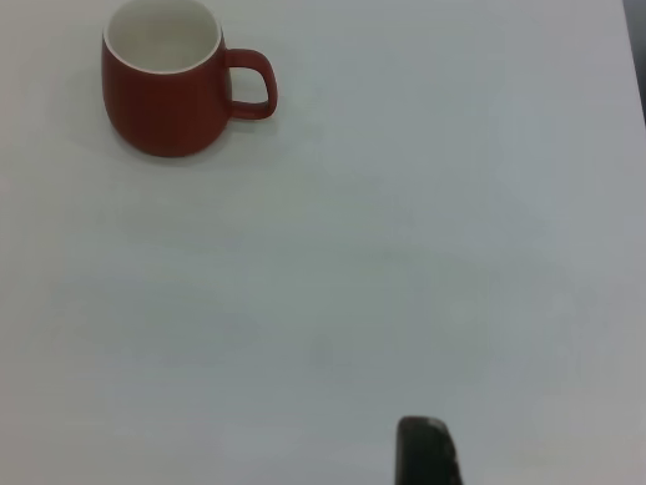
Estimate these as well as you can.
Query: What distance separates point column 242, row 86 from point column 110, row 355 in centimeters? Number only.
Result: 24
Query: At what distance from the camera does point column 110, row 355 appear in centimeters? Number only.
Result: 47
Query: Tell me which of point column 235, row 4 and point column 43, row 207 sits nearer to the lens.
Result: point column 43, row 207
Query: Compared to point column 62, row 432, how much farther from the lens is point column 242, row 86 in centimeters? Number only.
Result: 15
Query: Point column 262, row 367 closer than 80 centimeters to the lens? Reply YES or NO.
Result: YES
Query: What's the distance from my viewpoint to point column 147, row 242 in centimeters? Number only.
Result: 52
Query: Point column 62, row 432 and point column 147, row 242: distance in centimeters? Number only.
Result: 14
